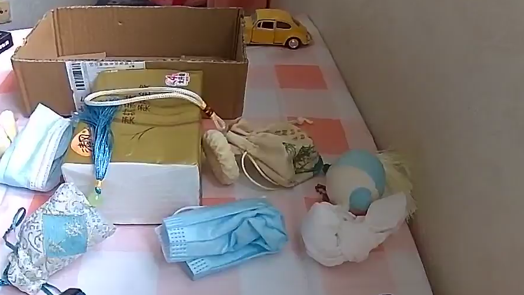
Pushing the yellow toy car to the blue mask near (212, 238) moves it, in depth from the camera, closer
Vertical direction in the photo, the blue mask to the yellow toy car: up.
